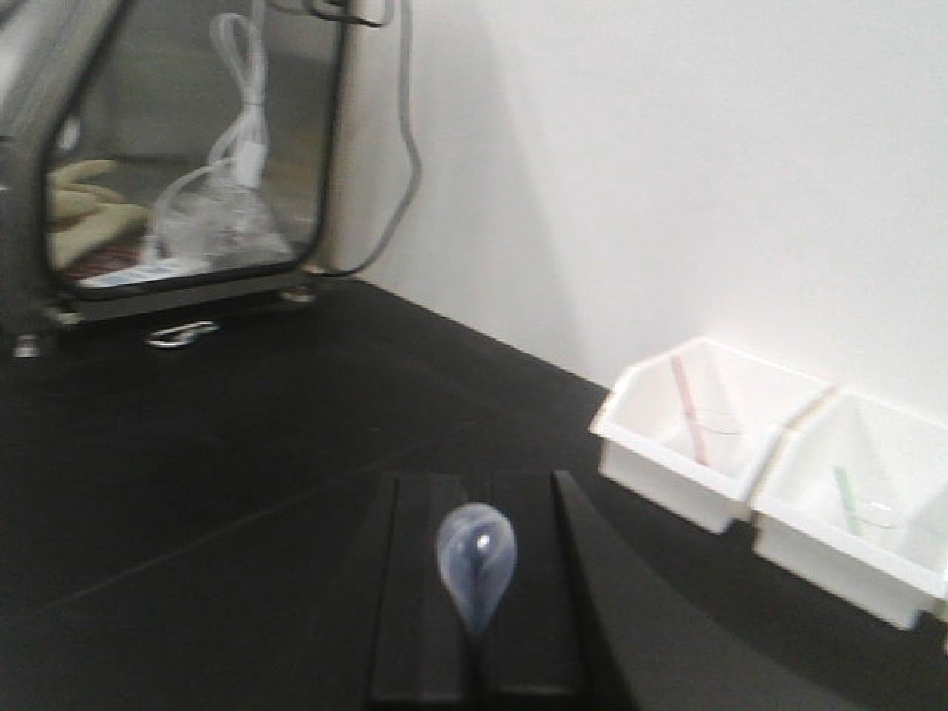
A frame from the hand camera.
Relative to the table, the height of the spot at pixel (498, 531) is 31.2 cm.
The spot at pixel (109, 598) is 0.0 cm above the table.
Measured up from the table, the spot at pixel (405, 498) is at 30.7 cm.
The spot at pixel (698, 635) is 31.7 cm above the table.
